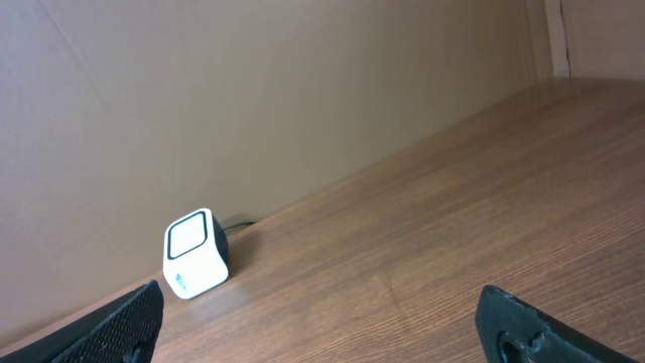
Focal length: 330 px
Operator: quick q: the scanner at pixel (197, 251) farther from cam than pixel (203, 135)?
A. Yes B. No
Robot: B. No
Operator: Which is closer: pixel (548, 54), pixel (493, 288)?
A. pixel (548, 54) B. pixel (493, 288)
Robot: B. pixel (493, 288)
Operator: Is pixel (262, 259) less than 110 cm out from the lens?
A. No B. Yes
Robot: B. Yes
Operator: What's the depth to pixel (392, 127)?
A. 31.7 cm B. 62.1 cm C. 8.3 cm D. 16.2 cm
Robot: B. 62.1 cm
Operator: Which object has the greater depth, pixel (62, 156) or pixel (469, 171)?
A. pixel (62, 156) B. pixel (469, 171)
Robot: A. pixel (62, 156)
Operator: How far do you reckon pixel (203, 135) is from the scanner at pixel (197, 251)?
A. 53.3 cm B. 33.0 cm C. 20.5 cm D. 12.7 cm
Robot: C. 20.5 cm
